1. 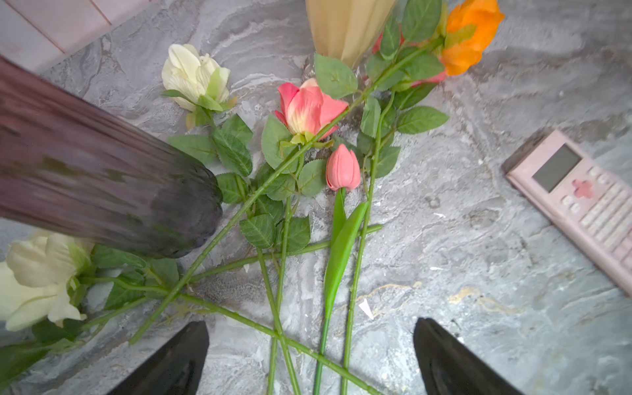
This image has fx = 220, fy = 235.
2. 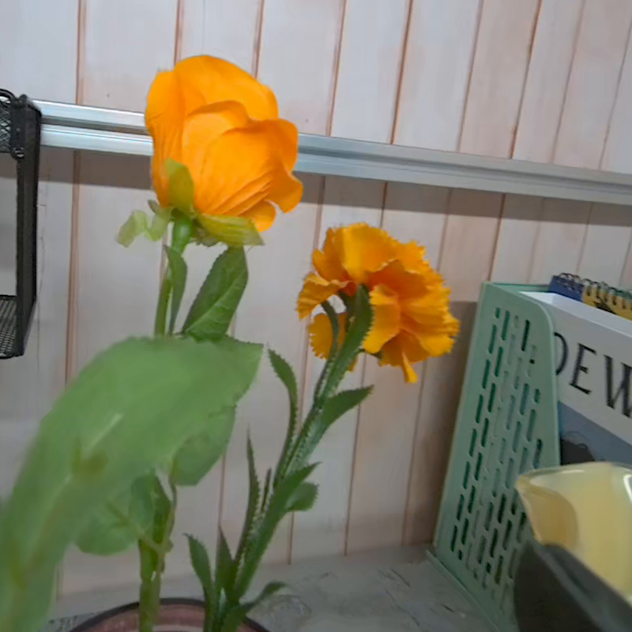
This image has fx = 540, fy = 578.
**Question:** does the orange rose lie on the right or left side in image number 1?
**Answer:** Right.

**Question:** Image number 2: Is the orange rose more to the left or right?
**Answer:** Left.

